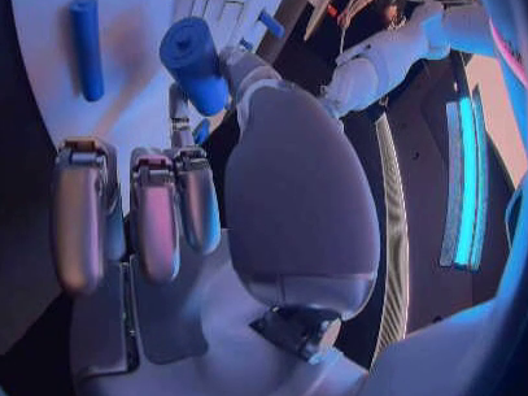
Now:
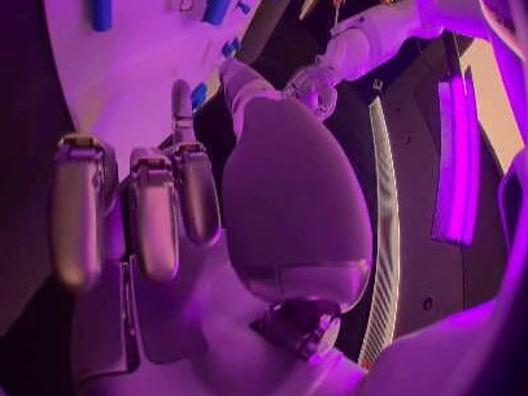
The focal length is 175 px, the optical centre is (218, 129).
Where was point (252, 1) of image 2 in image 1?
[254, 38]
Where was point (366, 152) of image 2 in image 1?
[373, 172]
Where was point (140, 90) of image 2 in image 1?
[139, 140]
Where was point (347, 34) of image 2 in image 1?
[353, 64]
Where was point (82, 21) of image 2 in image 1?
[71, 90]
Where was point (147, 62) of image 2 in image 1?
[145, 115]
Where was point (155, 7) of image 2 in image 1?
[149, 63]
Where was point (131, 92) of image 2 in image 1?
[130, 144]
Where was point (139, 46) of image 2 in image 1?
[135, 102]
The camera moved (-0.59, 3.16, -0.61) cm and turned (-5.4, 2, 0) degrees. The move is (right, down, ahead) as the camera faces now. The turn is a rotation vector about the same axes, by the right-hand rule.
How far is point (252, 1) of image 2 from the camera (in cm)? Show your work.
Same point in image 1: (254, 38)
Lens distortion: too large to triangulate
Depth by eye ≈ 30.6 cm
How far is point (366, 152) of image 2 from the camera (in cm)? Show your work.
Same point in image 1: (373, 172)
Lens distortion: too large to triangulate
Depth by eye ≈ 164.3 cm
